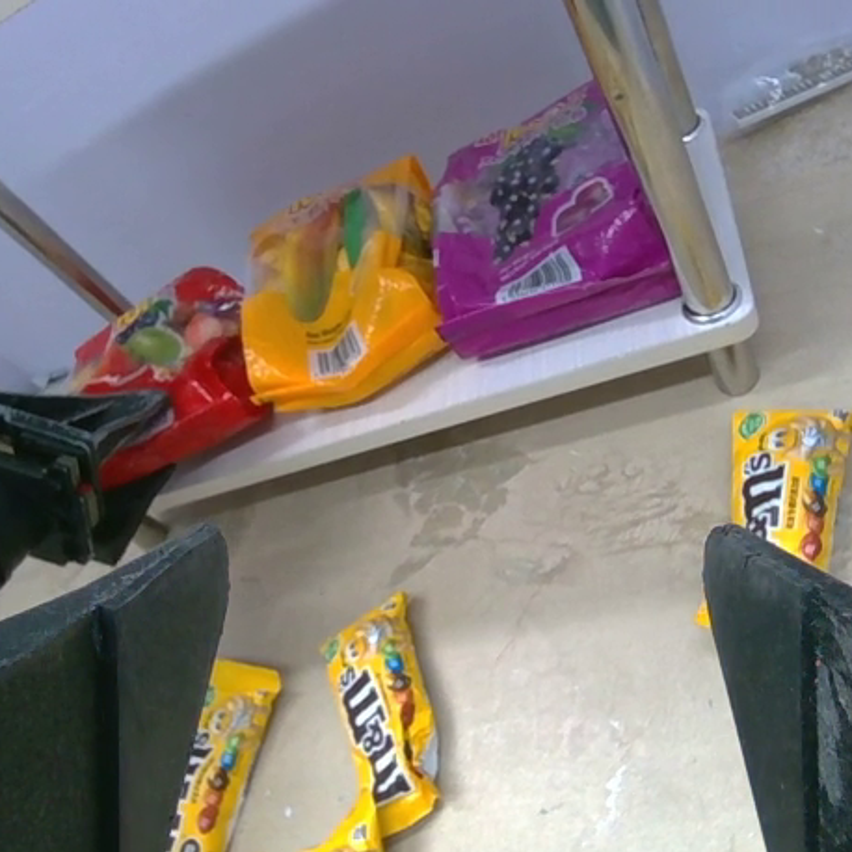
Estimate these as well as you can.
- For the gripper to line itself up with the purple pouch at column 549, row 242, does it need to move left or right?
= right
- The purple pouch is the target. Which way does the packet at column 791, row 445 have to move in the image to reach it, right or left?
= left
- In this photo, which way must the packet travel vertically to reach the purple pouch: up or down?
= up
